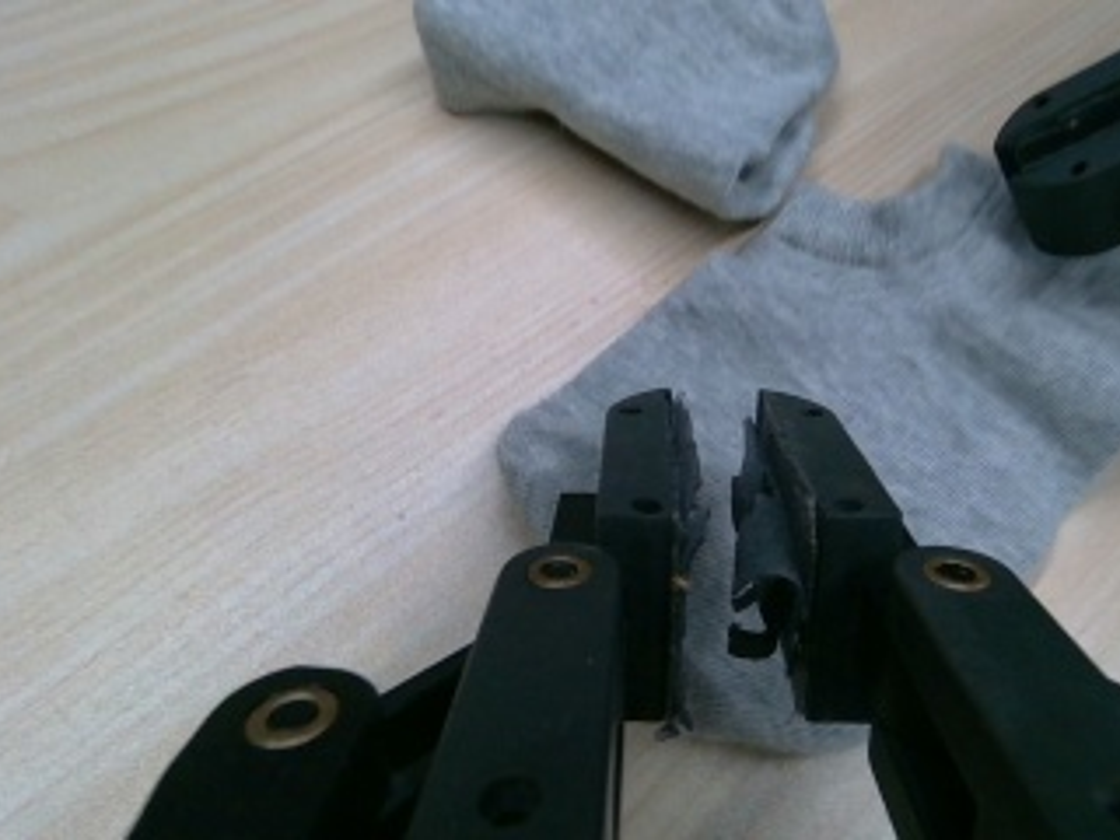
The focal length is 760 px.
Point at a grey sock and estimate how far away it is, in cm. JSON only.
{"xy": [684, 82], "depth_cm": 16.6}
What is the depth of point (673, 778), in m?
0.104
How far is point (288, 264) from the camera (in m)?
0.145
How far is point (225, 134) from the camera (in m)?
0.160
